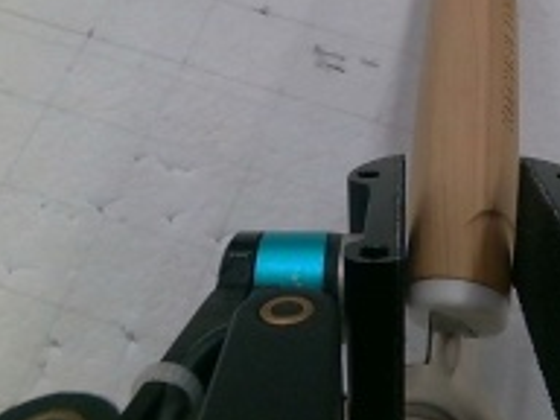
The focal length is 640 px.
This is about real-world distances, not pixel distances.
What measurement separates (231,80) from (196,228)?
3.6 centimetres

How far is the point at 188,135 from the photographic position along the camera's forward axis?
0.144 m

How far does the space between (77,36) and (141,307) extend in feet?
0.219

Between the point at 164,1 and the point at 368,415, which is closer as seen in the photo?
the point at 368,415

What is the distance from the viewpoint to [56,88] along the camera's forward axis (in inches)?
5.97

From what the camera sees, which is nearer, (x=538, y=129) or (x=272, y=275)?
(x=272, y=275)

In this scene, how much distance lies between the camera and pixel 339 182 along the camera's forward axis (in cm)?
13.6

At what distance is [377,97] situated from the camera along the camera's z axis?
14.2 centimetres

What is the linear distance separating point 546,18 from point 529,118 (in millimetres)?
29

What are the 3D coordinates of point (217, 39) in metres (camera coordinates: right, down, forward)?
(-0.014, -0.040, 0.152)

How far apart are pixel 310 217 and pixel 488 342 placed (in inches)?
1.78

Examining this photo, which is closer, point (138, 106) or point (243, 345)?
point (243, 345)

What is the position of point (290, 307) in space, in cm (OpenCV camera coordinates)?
(0.1, 1.1, 7.1)

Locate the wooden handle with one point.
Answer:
[471, 80]

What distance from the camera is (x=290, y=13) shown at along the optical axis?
0.500ft

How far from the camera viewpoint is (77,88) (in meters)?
0.151

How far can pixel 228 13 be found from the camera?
0.154m

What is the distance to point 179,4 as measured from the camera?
0.513ft
